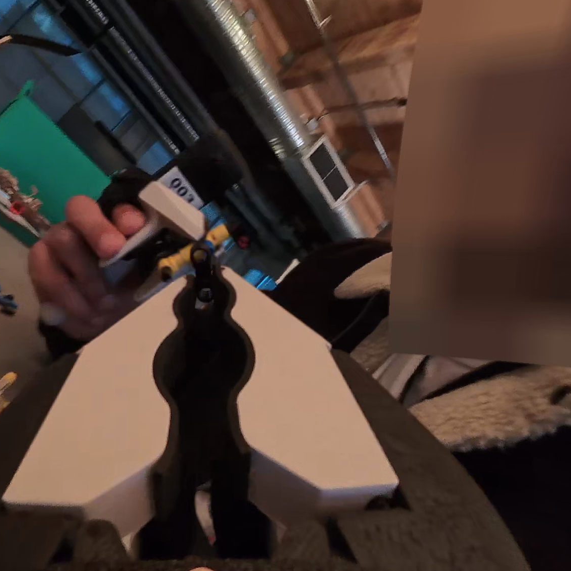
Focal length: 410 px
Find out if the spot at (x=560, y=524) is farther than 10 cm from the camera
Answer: Yes.
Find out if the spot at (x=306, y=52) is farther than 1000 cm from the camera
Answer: No.
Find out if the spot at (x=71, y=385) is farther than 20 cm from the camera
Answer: No.
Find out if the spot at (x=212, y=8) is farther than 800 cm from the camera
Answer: No.
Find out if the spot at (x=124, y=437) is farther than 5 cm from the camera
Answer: Yes.
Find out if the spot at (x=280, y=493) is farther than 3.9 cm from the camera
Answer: Yes.
